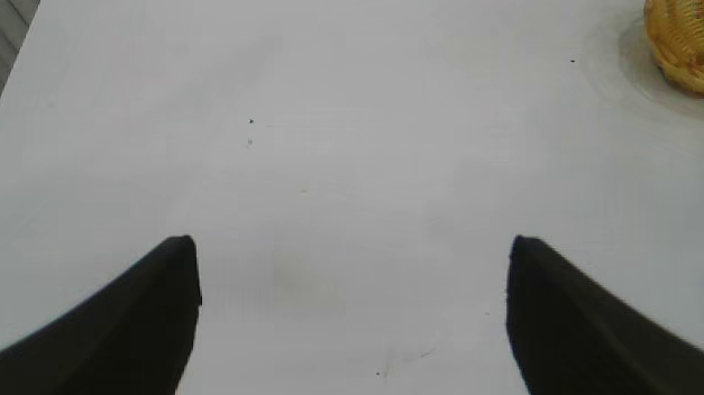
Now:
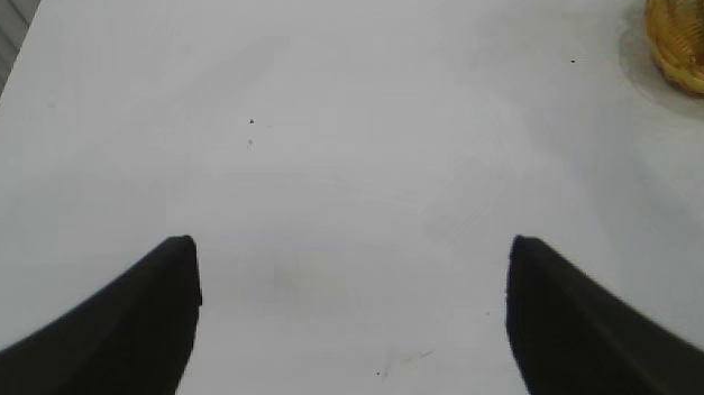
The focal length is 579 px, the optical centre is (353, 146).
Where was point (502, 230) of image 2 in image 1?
[502, 231]
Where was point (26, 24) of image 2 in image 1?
[25, 24]
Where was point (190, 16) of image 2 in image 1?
[189, 16]
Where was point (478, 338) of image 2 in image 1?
[478, 338]
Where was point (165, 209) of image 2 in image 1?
[165, 209]
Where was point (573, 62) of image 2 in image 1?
[572, 61]
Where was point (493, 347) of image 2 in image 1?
[493, 347]
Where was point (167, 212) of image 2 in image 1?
[167, 212]
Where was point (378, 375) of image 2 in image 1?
[378, 375]
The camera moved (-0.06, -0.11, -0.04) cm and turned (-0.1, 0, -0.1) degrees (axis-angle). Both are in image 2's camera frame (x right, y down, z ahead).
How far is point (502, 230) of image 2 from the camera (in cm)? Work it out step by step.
In image 1: (502, 231)
Lens distortion: small
Corrected for the turn = (502, 231) rotated by (0.1, 0, 0.1) degrees = (502, 230)
Parallax in x = 502 − 502 = 0 px, too small to triangulate
Depth by eye ≈ 37.8 cm
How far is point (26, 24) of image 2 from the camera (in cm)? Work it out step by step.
In image 1: (25, 24)
Lens distortion: small
Corrected for the turn = (25, 24) rotated by (0.1, 0, 0.1) degrees = (25, 22)
Parallax in y = 22 − 24 = -2 px, too small to triangulate
Depth by eye ≈ 65.1 cm
